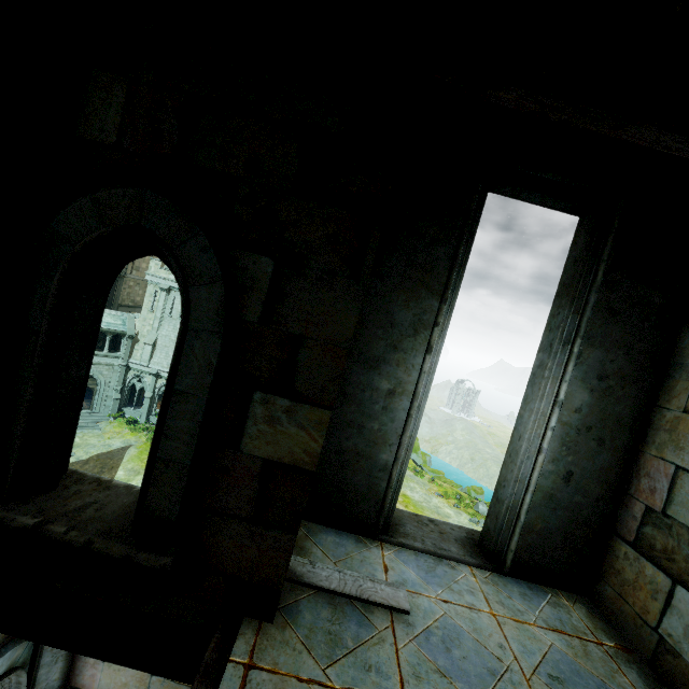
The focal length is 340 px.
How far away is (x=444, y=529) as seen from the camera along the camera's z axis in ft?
13.3

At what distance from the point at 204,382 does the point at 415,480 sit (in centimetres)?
4315

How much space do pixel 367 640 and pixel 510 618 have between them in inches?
56.0

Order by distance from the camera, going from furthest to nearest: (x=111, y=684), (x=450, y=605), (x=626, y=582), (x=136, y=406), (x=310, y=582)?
(x=136, y=406) > (x=111, y=684) > (x=626, y=582) > (x=450, y=605) > (x=310, y=582)

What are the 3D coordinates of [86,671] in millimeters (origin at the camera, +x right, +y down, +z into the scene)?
(-2984, 3781, 3986)

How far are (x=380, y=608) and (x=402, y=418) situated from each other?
1.55 m

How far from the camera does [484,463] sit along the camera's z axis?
233 feet

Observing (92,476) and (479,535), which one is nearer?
(92,476)

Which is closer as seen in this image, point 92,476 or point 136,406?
point 92,476

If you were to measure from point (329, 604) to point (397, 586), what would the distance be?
66 cm

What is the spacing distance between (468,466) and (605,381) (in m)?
76.2

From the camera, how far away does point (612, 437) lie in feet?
11.3

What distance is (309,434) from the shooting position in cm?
221

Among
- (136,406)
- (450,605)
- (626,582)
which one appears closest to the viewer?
(450,605)

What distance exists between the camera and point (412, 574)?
3.16 meters

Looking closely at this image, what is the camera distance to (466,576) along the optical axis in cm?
334

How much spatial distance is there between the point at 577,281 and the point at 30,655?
6914 mm

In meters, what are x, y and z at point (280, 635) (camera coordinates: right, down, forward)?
(-0.41, 1.88, 2.23)

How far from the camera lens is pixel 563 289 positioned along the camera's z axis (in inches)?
142

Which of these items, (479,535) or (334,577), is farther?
(479,535)

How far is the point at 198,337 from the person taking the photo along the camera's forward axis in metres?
2.14

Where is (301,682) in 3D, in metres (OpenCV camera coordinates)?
(-0.24, 1.94, 1.98)

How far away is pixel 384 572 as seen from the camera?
3.09 metres
